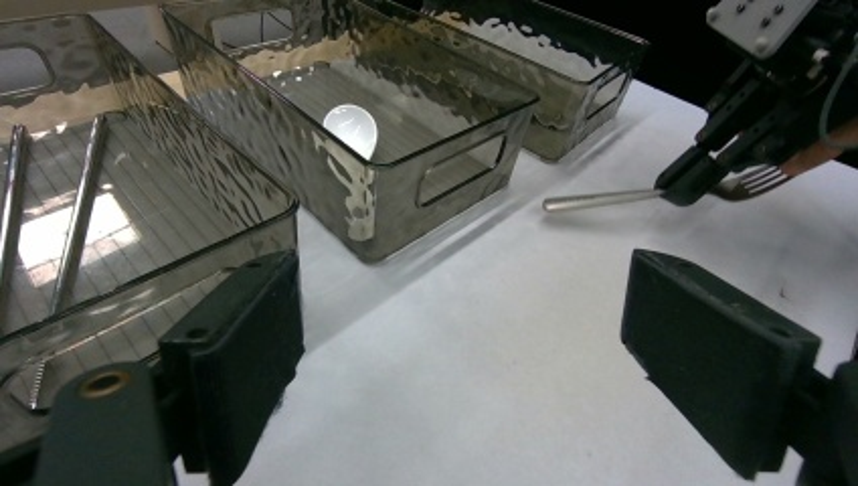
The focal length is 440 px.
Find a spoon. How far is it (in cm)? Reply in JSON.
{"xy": [349, 122], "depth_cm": 35.0}
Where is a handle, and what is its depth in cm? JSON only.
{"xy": [567, 203], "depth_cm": 32.1}
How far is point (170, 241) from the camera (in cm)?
26.4
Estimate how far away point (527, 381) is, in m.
0.234
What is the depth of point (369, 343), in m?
0.238
